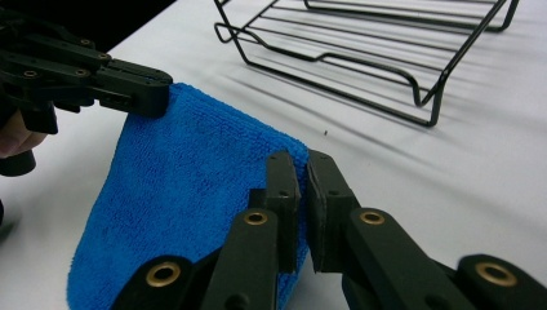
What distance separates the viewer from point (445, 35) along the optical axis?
23.1cm

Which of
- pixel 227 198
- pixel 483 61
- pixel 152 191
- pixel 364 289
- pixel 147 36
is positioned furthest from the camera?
pixel 147 36

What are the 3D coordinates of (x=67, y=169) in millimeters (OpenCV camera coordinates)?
(-221, 16, 299)

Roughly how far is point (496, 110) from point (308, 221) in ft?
0.536

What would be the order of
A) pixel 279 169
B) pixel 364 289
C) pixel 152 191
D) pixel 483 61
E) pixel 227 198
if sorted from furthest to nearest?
pixel 483 61 → pixel 152 191 → pixel 227 198 → pixel 279 169 → pixel 364 289

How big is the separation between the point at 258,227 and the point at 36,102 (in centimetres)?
15.7

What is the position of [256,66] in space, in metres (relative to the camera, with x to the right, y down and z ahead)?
(-0.018, -0.092, 0.294)

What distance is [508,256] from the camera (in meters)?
0.131

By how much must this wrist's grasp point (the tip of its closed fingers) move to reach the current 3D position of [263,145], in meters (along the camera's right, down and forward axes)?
(-0.013, -0.011, 0.008)

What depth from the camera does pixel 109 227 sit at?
186 mm

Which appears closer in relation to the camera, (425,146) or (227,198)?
(227,198)

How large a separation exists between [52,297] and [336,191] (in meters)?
0.240

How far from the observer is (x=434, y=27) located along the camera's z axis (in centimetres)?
24.1

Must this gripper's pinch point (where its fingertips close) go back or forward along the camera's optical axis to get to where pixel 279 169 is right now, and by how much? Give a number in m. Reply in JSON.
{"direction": "back", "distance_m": 0.021}

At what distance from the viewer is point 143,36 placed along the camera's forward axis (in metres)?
0.455

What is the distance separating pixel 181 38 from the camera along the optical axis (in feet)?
1.327

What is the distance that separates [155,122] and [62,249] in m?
0.149

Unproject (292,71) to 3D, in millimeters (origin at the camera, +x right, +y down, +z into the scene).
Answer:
(18, -80, 270)

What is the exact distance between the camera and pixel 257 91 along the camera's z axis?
27.0cm

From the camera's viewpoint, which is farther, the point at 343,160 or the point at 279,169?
the point at 343,160

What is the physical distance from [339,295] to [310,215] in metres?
0.080

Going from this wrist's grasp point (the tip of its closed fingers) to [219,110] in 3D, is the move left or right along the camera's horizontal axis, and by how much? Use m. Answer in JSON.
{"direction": "left", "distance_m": 0.038}

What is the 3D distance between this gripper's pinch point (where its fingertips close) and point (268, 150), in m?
0.014

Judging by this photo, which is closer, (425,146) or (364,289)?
(364,289)

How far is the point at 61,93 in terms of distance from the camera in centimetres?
15.4

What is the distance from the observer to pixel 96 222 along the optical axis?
0.634 ft

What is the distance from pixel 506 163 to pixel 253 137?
14.3 cm
